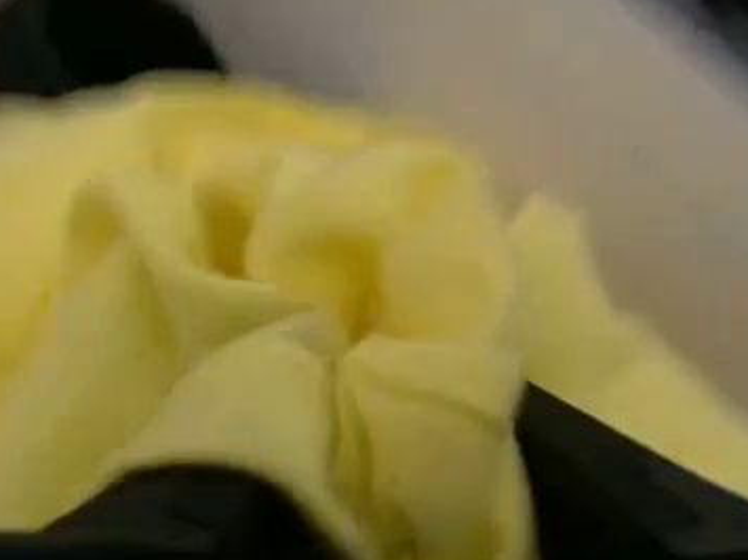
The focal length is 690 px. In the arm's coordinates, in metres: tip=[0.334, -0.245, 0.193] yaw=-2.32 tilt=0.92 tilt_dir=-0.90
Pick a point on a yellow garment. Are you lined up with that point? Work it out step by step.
Yellow garment: at (403, 434)
Where the gripper would land if it went straight down: (388, 407)
Gap right in the image ≈ -0.007 m (as if seen from straight overhead; perspective puts the point's pixel right of the landing spot)
Gap up in the image ≈ -0.016 m
Image right, in the arm's axes = (cos(yaw), sin(yaw)) = (cos(-2.32), sin(-2.32)) = (-0.681, -0.732)
Image up, in the arm's axes = (-sin(yaw), cos(yaw)) = (0.732, -0.681)
Move = gap right · image right + gap up · image up = -0.007 · (-0.681, -0.732) + (-0.016) · (0.732, -0.681) = (-0.007, 0.016) m
New position = tip + move = (0.334, -0.245) + (-0.007, 0.016) = (0.327, -0.229) m
Length of the move = √((-0.007)² + 0.016²) = 0.017 m
Lined up (within 0.02 m)? 0.017 < 0.02, so yes
